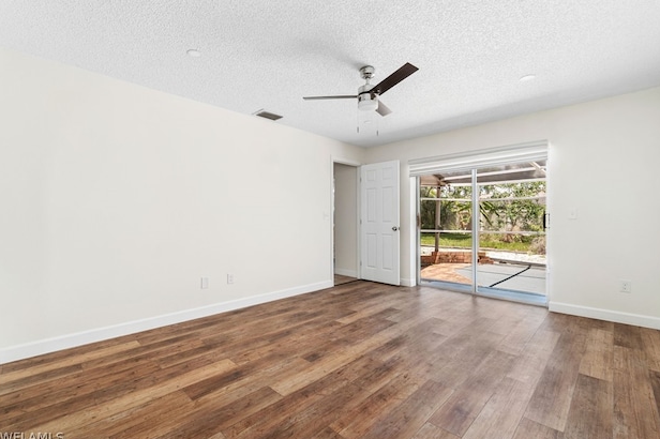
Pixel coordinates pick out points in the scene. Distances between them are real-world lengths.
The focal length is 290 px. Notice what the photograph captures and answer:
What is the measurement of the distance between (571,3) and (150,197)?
3.88 m

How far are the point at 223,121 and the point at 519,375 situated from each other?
156 inches

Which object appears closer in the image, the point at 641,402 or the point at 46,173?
the point at 641,402

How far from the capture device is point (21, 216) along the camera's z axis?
249 centimetres

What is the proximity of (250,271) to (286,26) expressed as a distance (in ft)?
9.58

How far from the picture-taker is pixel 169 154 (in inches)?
130

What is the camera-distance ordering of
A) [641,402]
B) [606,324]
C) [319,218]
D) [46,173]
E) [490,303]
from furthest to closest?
[319,218] → [490,303] → [606,324] → [46,173] → [641,402]

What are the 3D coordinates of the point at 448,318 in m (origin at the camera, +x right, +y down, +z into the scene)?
(1.38, 1.16, 3.44)

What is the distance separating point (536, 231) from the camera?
14.0 feet

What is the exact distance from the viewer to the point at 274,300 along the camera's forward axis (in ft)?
13.9

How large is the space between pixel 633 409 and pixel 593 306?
6.92ft

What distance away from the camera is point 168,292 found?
329cm

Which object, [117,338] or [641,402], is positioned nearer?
[641,402]

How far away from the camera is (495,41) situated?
231cm

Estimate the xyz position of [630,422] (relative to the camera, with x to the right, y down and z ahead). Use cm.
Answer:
(172, 116, 168)

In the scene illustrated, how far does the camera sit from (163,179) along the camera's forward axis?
3.26 m

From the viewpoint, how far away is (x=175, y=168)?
11.0 ft

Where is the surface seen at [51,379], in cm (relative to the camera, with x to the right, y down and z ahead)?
(-203, 117, 216)

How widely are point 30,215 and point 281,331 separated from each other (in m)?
2.44

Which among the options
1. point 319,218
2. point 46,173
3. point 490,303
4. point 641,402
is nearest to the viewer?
point 641,402

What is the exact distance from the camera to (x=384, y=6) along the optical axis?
1.95 metres

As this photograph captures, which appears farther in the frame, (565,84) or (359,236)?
(359,236)

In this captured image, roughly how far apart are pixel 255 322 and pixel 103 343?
141cm
